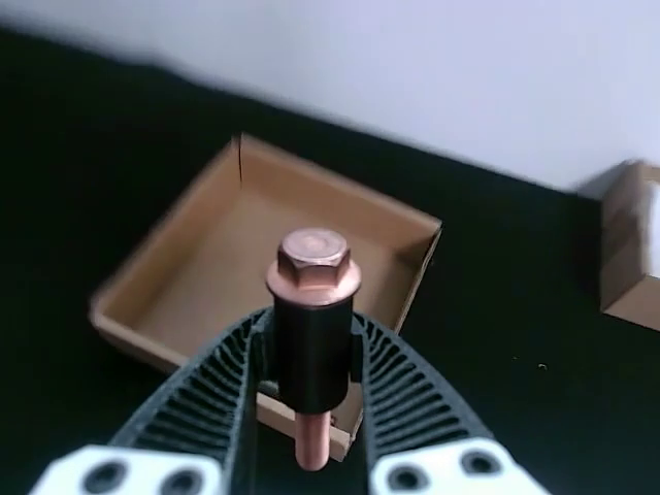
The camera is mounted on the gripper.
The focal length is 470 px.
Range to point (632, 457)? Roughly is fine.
approx. 0.28 meters

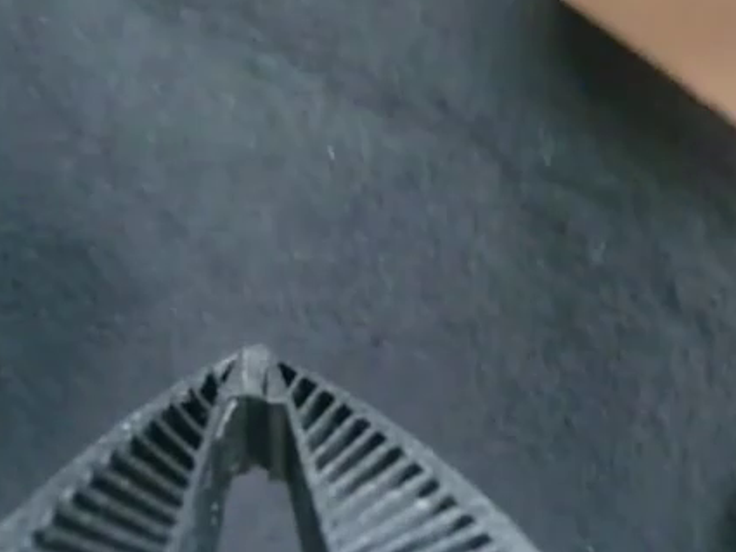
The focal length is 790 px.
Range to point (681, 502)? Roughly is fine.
approx. 0.19 meters

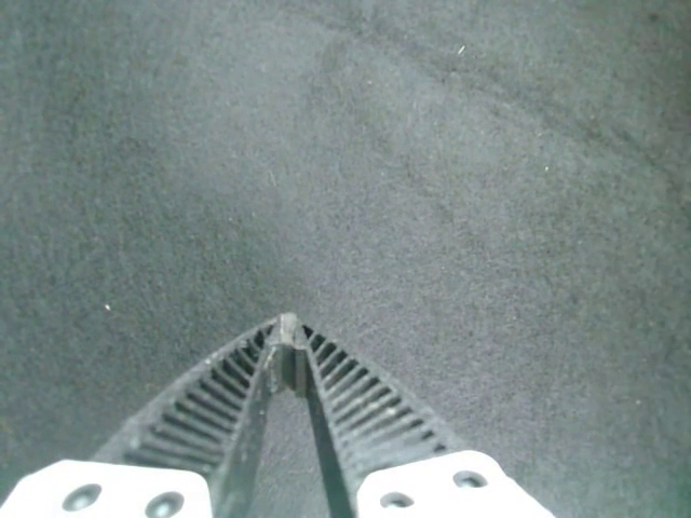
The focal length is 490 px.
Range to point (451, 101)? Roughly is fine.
approx. 0.17 meters

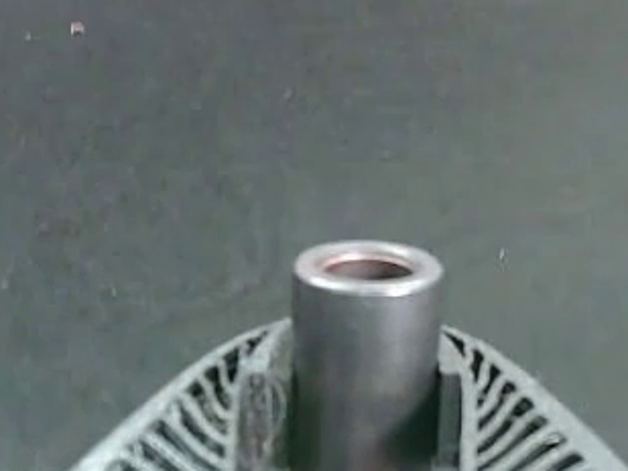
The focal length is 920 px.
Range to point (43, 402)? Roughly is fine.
approx. 0.28 meters

